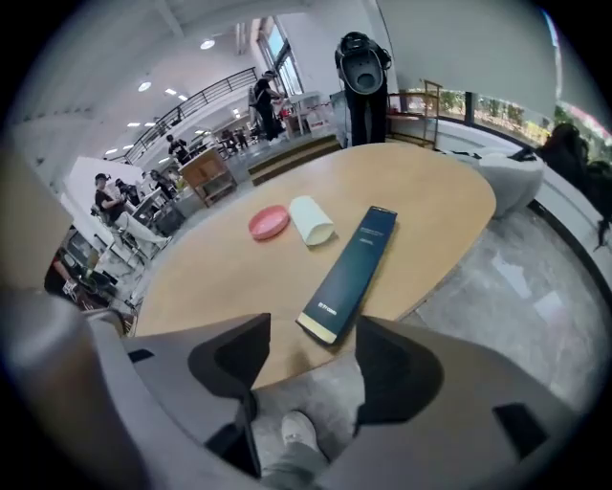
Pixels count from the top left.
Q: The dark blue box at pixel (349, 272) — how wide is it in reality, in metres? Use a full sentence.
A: The true width of the dark blue box at pixel (349, 272) is 0.042 metres.
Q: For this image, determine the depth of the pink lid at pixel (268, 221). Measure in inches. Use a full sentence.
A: The distance from the camera to the pink lid at pixel (268, 221) is 11.1 inches.
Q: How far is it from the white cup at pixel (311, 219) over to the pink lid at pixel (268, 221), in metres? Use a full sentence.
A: In the real scene, the white cup at pixel (311, 219) and the pink lid at pixel (268, 221) are separated by 0.118 metres, point to point.
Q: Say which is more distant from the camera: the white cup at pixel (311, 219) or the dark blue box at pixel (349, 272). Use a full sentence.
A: Of the white cup at pixel (311, 219) and the dark blue box at pixel (349, 272), the camera is farther from the white cup.
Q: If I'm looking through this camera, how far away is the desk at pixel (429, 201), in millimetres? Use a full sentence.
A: The desk at pixel (429, 201) appears at a camera distance of 200 millimetres.
